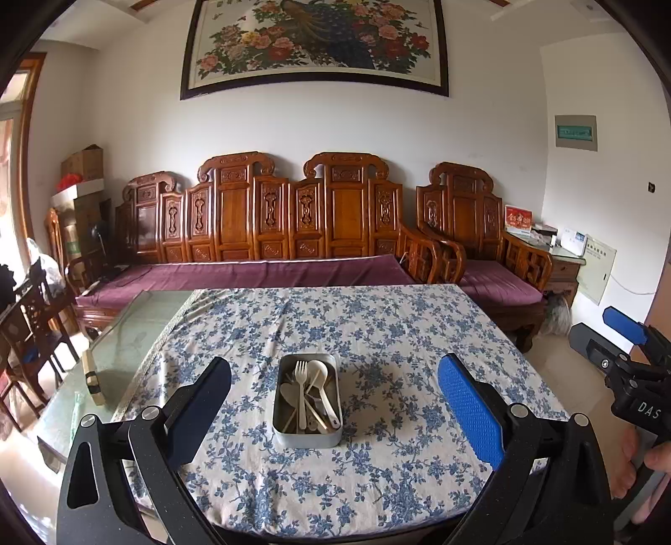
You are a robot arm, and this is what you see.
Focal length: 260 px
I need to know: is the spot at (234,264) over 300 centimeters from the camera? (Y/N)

N

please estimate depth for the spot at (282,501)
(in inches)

~11.7 inches

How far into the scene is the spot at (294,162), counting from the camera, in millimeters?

~1467 millimeters

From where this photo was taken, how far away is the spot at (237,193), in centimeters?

~145.8 centimeters

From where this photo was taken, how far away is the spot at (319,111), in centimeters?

~133.8 centimeters

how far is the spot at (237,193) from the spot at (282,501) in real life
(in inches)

~61.9 inches

